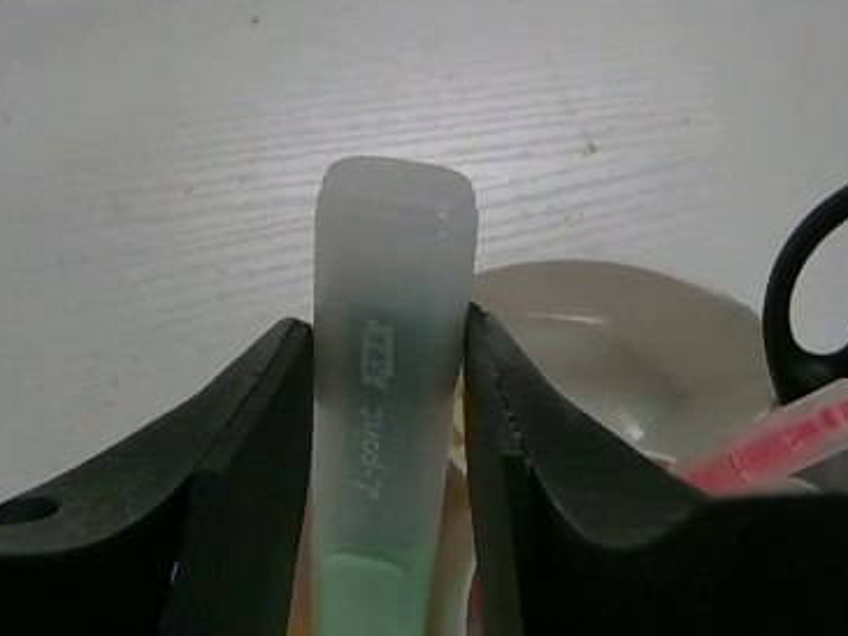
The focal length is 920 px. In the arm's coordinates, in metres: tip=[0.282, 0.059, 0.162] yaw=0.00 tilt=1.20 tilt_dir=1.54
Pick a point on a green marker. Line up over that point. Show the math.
Green marker: pixel (398, 221)
Spot straight below the gripper: (388, 334)
Gap right in the picture ≈ 0.000 m
Gap up in the picture ≈ 0.011 m
Picture right, in the arm's axes = (cos(yaw), sin(yaw)) = (cos(0.00), sin(0.00)) = (1.000, 0.000)
Picture up, in the arm's axes = (-sin(yaw), cos(yaw)) = (0.000, 1.000)
Move = gap right × picture right + gap up × picture up = 0.000 × (1.000, 0.000) + 0.011 × (0.000, 1.000) = (0.000, 0.011) m
New position = tip + move = (0.282, 0.059) + (0.000, 0.011) = (0.282, 0.070) m
Distance to move = √(0.000² + 0.011²) = 0.011 m
Lined up before the move (within 0.02 m)? 0.011 < 0.02, so yes
